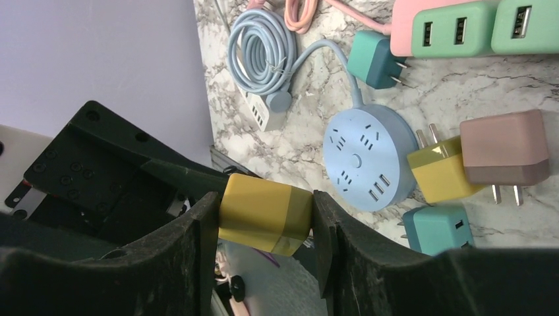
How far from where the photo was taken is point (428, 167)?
22.6 cm

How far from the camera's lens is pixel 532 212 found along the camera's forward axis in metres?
0.195

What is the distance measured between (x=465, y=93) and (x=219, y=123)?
0.618 m

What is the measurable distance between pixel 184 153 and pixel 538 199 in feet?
2.658

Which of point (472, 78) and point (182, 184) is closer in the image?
point (182, 184)

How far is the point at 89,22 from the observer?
66.4cm

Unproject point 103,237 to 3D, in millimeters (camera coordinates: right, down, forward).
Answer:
(-114, 50, 181)

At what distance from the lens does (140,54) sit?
731 millimetres

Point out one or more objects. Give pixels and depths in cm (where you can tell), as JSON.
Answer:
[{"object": "round blue socket hub", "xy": [366, 158], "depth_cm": 28.2}, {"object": "coiled blue cable", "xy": [260, 49]}, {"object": "yellow plug", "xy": [265, 214], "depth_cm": 13.2}]

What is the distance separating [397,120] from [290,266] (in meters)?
0.397

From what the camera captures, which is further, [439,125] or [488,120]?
[439,125]

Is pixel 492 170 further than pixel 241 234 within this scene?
Yes

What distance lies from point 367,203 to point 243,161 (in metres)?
0.413

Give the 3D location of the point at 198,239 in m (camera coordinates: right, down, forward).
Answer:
(-0.027, 0.026, 0.093)

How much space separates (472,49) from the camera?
0.139m

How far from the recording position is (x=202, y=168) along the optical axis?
0.169m

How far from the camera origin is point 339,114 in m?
0.303

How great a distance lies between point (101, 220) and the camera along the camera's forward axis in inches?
7.27
